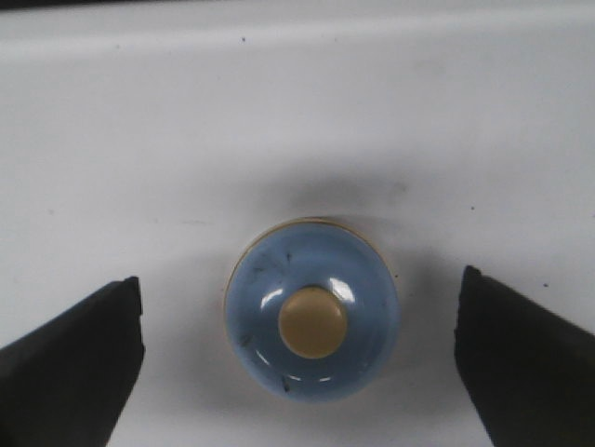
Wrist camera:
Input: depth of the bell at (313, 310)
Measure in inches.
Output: approximately 5.3 inches
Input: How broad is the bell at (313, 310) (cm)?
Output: approximately 5.6 centimeters
